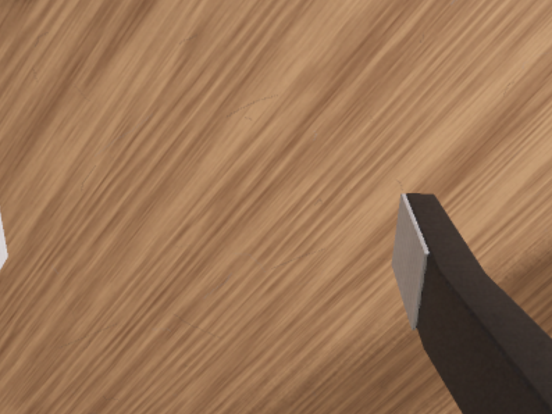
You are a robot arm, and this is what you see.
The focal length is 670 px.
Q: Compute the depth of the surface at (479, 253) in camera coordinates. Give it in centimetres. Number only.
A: 37.7
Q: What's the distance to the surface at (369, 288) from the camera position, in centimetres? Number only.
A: 38.5
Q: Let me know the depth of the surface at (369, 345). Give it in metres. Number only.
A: 0.406
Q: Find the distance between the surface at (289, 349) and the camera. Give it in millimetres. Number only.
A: 405
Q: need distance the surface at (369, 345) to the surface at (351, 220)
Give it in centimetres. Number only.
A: 8.9
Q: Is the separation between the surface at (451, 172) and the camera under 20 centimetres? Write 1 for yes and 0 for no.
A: 0
